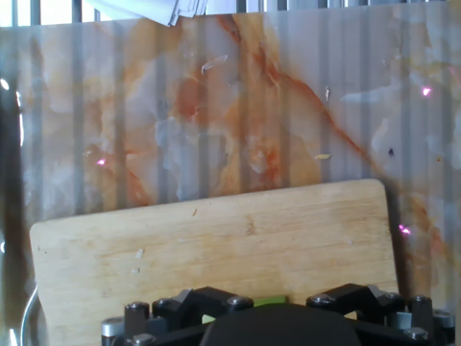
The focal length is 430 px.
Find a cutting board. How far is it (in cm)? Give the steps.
Position in the image: (288, 241)
Opposite edges: (39, 287), (389, 237)
Size in the image = √((389 - 39)² + (287 - 237)²) = 354 px
Physical size ≈ 32.4 cm
Depth = focal length · physical size / size in the image = 430 · 32.4 / 354 = 39.4 cm
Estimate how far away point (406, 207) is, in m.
0.422
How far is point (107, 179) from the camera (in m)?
0.417
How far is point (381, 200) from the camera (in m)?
0.403
